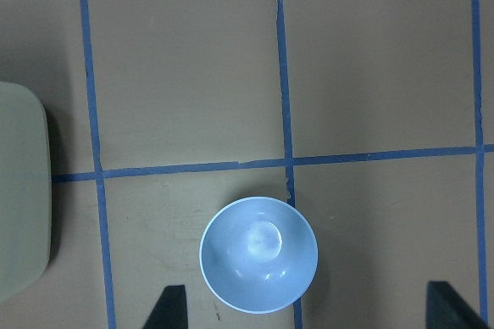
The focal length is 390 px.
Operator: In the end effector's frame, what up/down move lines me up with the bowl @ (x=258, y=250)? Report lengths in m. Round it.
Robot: Down by 0.11 m.
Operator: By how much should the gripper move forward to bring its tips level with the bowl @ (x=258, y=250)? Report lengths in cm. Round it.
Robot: 34 cm.
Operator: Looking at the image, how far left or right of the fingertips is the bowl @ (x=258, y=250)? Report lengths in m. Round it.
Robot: Left by 0.03 m.
